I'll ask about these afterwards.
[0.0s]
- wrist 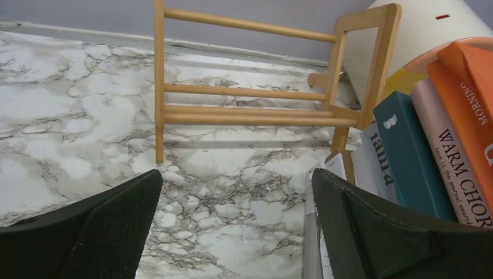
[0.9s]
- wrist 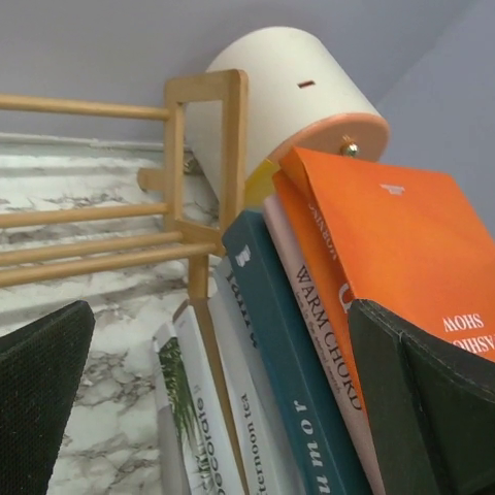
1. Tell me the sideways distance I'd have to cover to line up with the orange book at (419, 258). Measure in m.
0.130 m right.
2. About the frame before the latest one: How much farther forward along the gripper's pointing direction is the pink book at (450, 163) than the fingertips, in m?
0.044 m.
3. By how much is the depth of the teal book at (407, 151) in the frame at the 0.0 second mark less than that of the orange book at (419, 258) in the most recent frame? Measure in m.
0.047 m.
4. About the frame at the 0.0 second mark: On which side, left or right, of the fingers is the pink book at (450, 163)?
Right.
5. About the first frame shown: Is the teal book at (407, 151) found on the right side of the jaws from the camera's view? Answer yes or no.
Yes.
